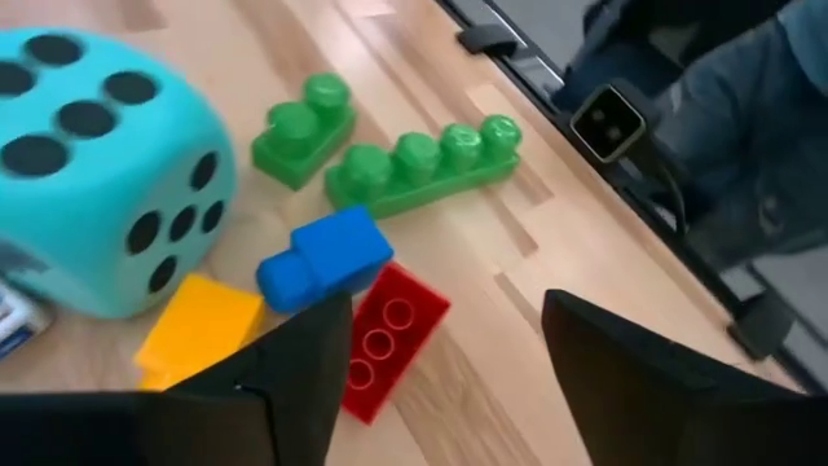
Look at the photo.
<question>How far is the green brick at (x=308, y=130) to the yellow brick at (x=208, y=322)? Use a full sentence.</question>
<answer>A straight line from the green brick at (x=308, y=130) to the yellow brick at (x=208, y=322) would be 10.8 centimeters long.</answer>
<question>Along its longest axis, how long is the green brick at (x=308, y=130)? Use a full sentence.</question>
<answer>The actual length of the green brick at (x=308, y=130) is close to 6.7 centimeters.</answer>
